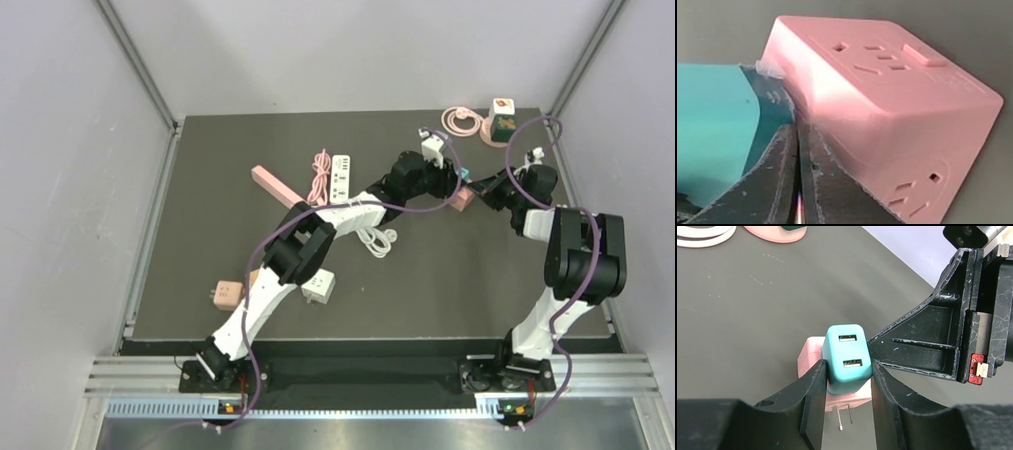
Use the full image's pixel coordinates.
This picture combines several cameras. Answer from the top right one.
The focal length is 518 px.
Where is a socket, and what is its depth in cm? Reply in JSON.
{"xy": [888, 107], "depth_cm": 14.0}
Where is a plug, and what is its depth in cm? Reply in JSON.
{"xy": [685, 127], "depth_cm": 13.5}
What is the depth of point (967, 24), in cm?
18.1
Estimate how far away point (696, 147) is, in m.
0.139
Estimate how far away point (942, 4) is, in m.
0.189
